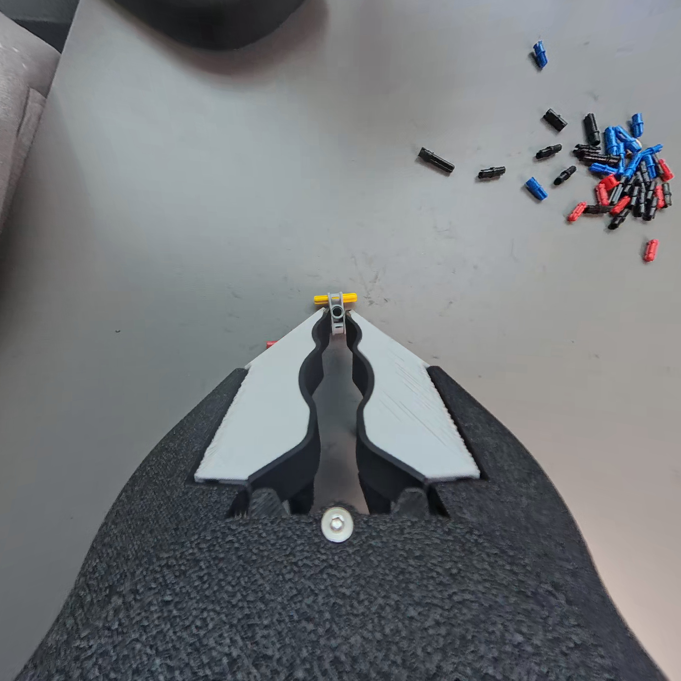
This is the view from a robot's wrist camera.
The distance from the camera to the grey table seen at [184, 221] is 158 mm.
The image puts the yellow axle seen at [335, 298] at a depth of 153 mm.
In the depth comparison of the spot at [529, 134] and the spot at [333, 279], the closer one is the spot at [333, 279].
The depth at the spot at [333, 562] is 47 mm.
